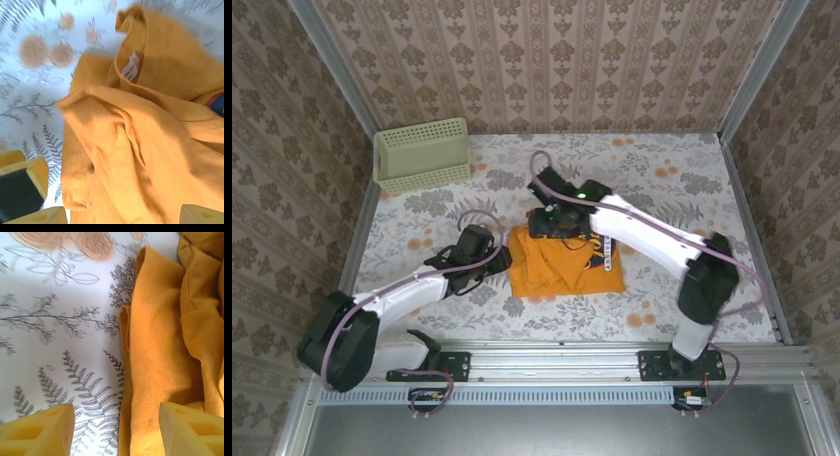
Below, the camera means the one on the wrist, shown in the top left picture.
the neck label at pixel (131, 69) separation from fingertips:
5.6 inches
